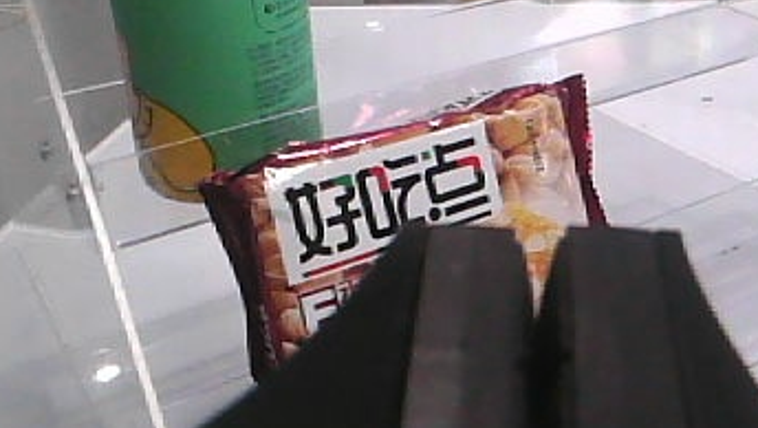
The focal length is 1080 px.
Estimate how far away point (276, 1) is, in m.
0.367
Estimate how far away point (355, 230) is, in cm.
35.0
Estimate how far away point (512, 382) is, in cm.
8.8
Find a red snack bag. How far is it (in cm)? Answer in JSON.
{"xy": [307, 217], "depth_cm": 34.3}
